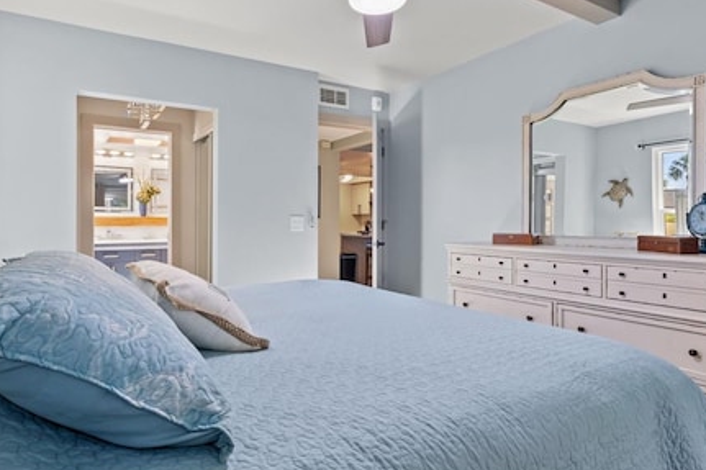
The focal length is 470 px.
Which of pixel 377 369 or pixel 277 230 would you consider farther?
pixel 277 230

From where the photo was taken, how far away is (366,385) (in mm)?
996

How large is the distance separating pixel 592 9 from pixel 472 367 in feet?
8.86

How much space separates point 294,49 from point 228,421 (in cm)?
351

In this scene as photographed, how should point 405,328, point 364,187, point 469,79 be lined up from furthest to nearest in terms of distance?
point 364,187
point 469,79
point 405,328

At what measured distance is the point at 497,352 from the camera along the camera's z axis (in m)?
1.24

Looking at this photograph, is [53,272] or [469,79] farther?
[469,79]

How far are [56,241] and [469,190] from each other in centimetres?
329

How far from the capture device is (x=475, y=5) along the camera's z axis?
10.1 feet

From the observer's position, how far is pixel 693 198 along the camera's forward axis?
2.68 m

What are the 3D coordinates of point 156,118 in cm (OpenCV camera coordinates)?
(-212, -125, 501)

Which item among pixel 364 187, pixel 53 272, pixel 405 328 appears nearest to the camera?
pixel 53 272

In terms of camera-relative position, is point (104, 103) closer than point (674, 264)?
No

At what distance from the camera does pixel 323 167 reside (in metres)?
6.83

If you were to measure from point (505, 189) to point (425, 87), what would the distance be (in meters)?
1.43

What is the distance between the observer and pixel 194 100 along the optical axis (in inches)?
150

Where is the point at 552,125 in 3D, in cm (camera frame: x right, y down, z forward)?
(144, -79, 348)

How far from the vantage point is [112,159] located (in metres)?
6.94

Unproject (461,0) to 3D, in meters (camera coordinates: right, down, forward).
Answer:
(0.67, -1.46, 2.99)

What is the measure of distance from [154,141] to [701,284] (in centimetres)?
647

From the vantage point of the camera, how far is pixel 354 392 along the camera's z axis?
954mm

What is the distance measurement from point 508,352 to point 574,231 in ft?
7.82

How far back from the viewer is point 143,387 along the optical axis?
26.2 inches
